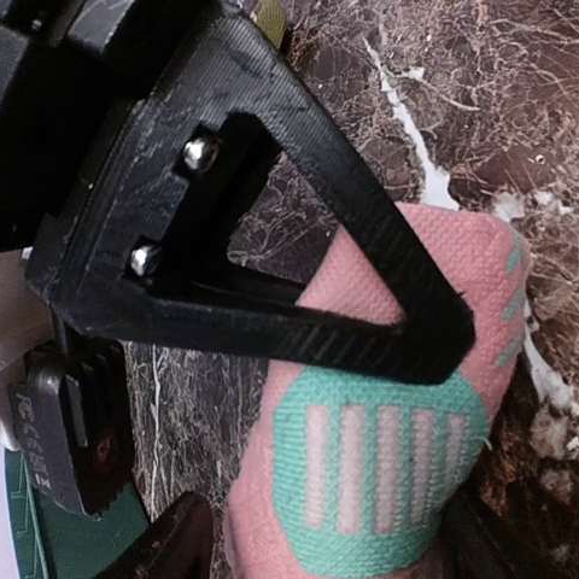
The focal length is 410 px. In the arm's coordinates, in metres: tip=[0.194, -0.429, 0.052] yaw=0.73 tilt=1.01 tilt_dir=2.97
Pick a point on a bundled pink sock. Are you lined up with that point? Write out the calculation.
Bundled pink sock: pixel (356, 461)
Going straight down, the gripper lands at: (325, 510)
Error right in the picture: about 0.019 m
Error up in the picture: about 0.015 m
Picture right, in the arm's axes = (cos(yaw), sin(yaw)) = (cos(0.73), sin(0.73)) = (0.745, 0.667)
Picture up, in the arm's axes = (-sin(yaw), cos(yaw)) = (-0.667, 0.745)
Move = error right * picture right + error up * picture up = 0.019 * (0.745, 0.667) + 0.015 * (-0.667, 0.745) = (0.004, 0.024) m
New position = tip + move = (0.194, -0.429) + (0.004, 0.024) = (0.198, -0.405) m
Distance to move = sqrt(0.004^2 + 0.024^2) = 0.024 m
Lined up (within 0.02 m)? 0.024 >= 0.02, so no
